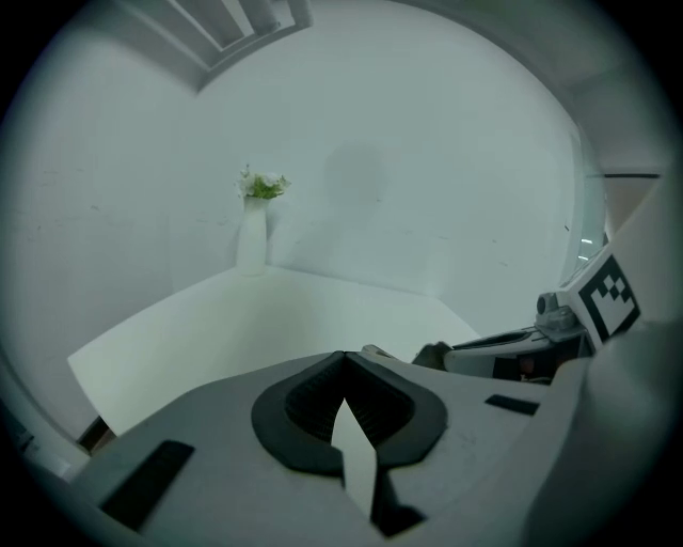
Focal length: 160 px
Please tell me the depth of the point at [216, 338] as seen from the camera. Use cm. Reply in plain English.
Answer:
The point at [216, 338] appears at a camera distance of 21.1 centimetres.
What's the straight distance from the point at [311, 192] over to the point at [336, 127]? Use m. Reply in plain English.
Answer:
A straight line from the point at [311, 192] to the point at [336, 127] would be 0.260 metres long.
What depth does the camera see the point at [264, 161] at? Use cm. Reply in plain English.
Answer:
The point at [264, 161] appears at a camera distance of 49.6 centimetres.
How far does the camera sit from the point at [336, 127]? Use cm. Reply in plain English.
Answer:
The distance between the lens and the point at [336, 127] is 45.8 centimetres.
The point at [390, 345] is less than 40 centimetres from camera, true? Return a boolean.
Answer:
True
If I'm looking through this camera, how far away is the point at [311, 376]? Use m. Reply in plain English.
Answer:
In this image, the depth of the point at [311, 376] is roughly 0.074 metres.
